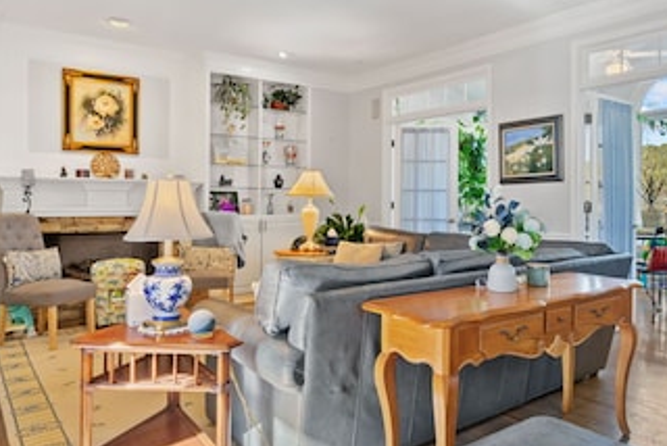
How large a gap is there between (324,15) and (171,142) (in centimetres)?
254

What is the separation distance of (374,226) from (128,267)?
9.48 feet

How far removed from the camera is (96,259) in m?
5.91

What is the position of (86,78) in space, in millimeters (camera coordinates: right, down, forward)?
(-2505, -1518, 5935)

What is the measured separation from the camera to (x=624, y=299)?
8.52 feet

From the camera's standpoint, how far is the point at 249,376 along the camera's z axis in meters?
2.53

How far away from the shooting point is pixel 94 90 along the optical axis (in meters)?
5.99

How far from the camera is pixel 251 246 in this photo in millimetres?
6762

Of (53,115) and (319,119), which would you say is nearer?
(53,115)

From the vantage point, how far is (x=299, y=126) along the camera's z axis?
286 inches

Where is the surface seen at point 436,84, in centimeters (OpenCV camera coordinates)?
(120, -159, 608)

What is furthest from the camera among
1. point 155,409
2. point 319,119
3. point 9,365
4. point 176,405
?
point 319,119

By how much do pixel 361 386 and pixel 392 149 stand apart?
4.82 m

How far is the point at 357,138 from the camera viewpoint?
7.36 meters

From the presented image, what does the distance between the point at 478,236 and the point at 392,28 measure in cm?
327

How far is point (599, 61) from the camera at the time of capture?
4483 millimetres

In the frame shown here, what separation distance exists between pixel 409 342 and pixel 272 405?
27.1 inches

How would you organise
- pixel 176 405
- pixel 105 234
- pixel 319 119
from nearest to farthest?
pixel 176 405 → pixel 105 234 → pixel 319 119

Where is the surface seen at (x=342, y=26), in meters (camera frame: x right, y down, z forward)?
(0.11, -1.90, 5.19)

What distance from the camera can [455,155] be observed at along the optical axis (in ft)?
22.6

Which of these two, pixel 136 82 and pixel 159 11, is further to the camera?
pixel 136 82

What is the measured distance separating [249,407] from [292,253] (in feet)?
9.44

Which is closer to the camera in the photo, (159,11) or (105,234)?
(159,11)
